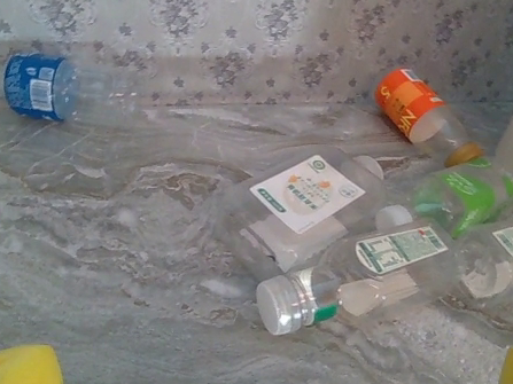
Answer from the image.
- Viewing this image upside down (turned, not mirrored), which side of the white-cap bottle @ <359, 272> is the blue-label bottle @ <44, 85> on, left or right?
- right
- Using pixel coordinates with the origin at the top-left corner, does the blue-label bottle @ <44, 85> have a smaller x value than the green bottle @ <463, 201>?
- yes
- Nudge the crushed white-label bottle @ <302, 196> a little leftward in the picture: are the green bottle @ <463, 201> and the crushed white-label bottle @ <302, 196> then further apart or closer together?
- further apart
